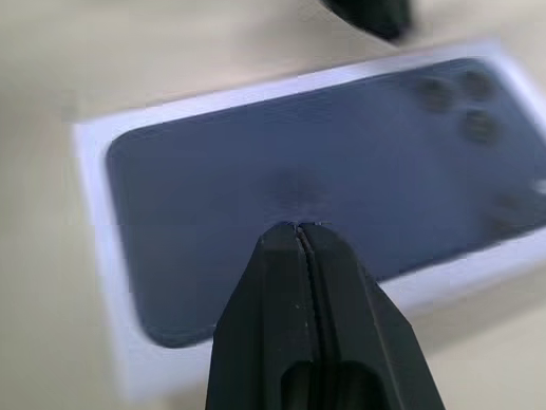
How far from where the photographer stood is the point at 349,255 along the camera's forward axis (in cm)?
7.7

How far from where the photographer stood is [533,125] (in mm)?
170

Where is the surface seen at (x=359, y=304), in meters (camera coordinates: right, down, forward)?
(0.014, 0.016, 0.066)

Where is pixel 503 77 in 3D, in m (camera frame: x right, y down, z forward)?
(0.100, -0.055, 0.183)

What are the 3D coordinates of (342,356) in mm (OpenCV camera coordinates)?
(10, 21, 58)

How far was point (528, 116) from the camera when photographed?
0.172m

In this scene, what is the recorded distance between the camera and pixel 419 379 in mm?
60

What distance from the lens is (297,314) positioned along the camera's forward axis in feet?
0.209

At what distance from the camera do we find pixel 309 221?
128 mm

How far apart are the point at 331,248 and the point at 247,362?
1.12 inches

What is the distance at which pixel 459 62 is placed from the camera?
18.2 cm

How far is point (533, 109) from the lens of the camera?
177 millimetres

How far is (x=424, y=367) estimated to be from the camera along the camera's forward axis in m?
0.062
